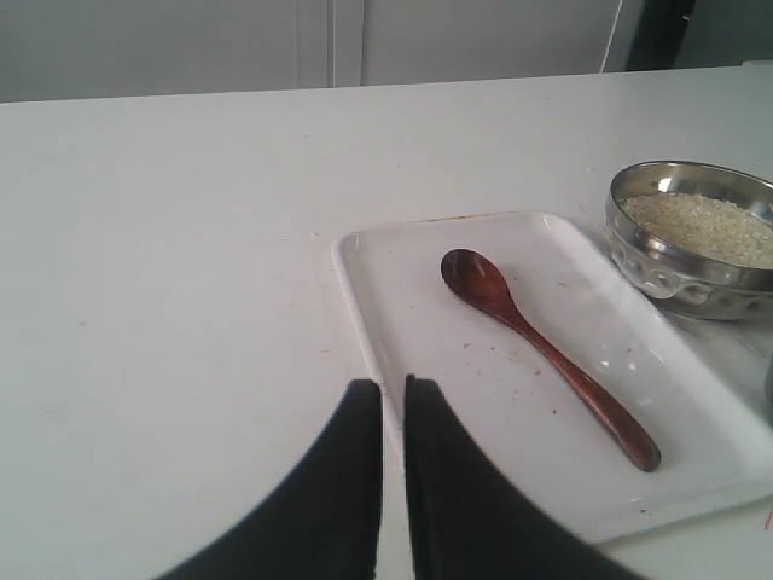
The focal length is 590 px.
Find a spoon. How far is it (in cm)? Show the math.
Position in the image: (548, 354)
Opposite edges: (448, 254), (660, 456)
Apparent size = sqrt((660 - 448)**2 + (456 - 254)**2) = 293 px
Real size ~ 19.6 cm
Distance = focal length * real size / apparent size = 590 * 19.6 / 293 = 39.5 cm
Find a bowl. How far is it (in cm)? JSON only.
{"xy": [676, 272], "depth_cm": 41.7}
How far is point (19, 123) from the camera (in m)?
0.64
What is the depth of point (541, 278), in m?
0.48
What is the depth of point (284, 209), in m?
0.54
